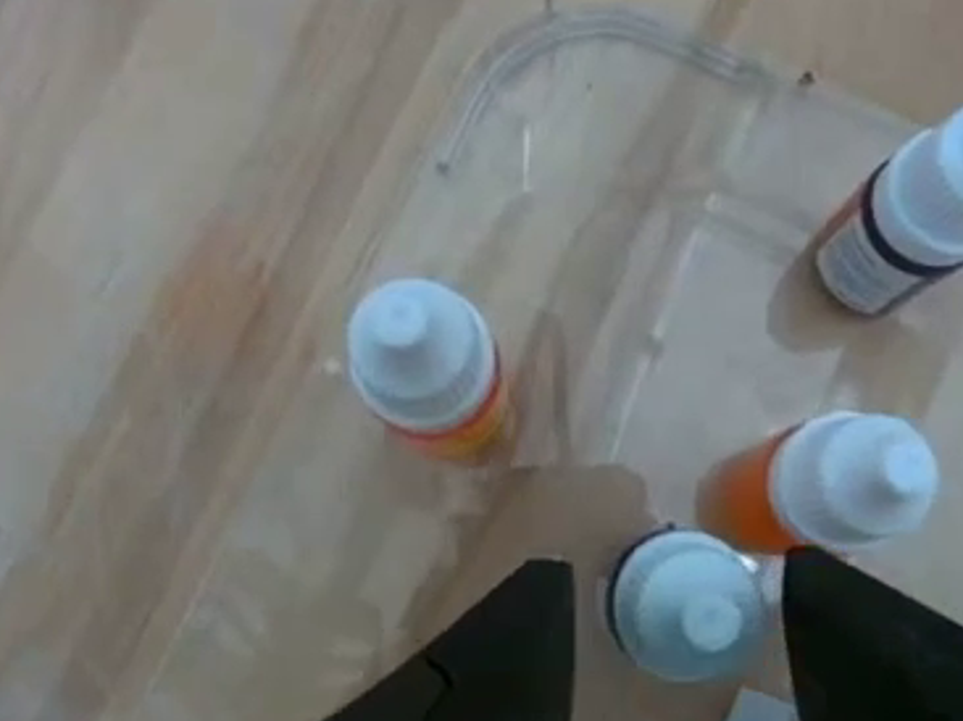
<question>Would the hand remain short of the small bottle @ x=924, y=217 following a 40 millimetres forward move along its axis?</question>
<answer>No.</answer>
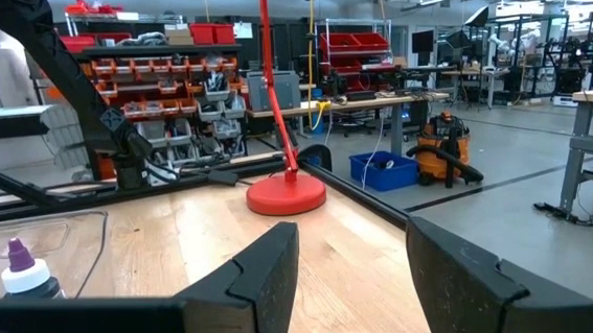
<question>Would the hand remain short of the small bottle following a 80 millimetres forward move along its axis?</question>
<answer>Yes.</answer>
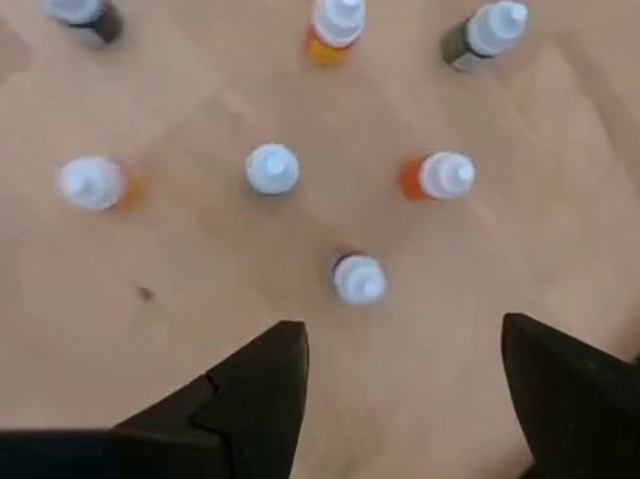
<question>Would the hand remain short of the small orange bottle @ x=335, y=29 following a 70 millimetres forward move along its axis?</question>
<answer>Yes.</answer>
